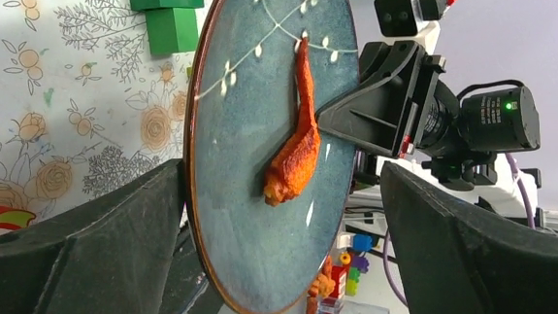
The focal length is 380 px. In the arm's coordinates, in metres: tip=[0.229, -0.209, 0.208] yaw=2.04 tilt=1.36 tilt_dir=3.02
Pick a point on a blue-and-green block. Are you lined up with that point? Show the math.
Blue-and-green block: at (173, 26)
Spot straight below the gripper: (214, 167)
Offset right in the picture ≈ 0.124 m (measured parallel to the ground, though from here the point appears left of the landing spot)
Offset up in the picture ≈ 0.112 m
Picture right, in the arm's axes = (cos(yaw), sin(yaw)) = (cos(2.04), sin(2.04)) = (-0.452, 0.892)
Picture up, in the arm's axes = (-sin(yaw), cos(yaw)) = (-0.892, -0.452)
Move = offset right * picture right + offset up * picture up = 0.124 * (-0.452, 0.892) + 0.112 * (-0.892, -0.452) = (-0.156, 0.060) m
New position = tip + move = (0.229, -0.209) + (-0.156, 0.060) = (0.073, -0.149) m
Length of the move = sqrt((-0.156)^2 + 0.060^2) = 0.167 m
Lined up (within 0.02 m)? 0.167 >= 0.02, so no
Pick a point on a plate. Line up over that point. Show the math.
Plate: at (263, 253)
Spot straight below the gripper: (214, 167)
Offset right in the picture ≈ 0.053 m
Offset up in the picture ≈ -0.049 m
Picture right, in the arm's axes = (cos(yaw), sin(yaw)) = (cos(2.04), sin(2.04)) = (-0.452, 0.892)
Picture up, in the arm's axes = (-sin(yaw), cos(yaw)) = (-0.892, -0.452)
Move = offset right * picture right + offset up * picture up = 0.053 * (-0.452, 0.892) + (-0.049) * (-0.892, -0.452) = (0.020, 0.069) m
New position = tip + move = (0.229, -0.209) + (0.020, 0.069) = (0.249, -0.140) m
Length of the move = sqrt(0.020^2 + 0.069^2) = 0.072 m
Lined up before moving (within 0.02 m)? 0.072 >= 0.02, so no
